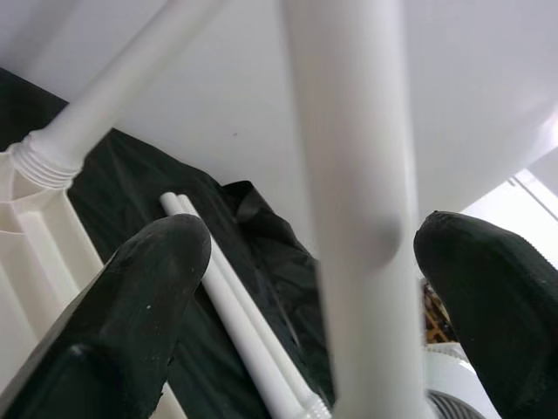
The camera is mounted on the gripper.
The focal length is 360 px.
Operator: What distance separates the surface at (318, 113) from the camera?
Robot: 0.099 m.
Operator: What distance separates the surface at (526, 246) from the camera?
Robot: 0.073 m.
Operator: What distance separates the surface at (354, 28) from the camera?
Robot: 0.093 m.
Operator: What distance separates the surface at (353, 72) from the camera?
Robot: 0.095 m.
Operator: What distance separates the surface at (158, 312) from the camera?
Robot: 0.068 m.
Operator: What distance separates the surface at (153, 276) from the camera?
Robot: 0.069 m.
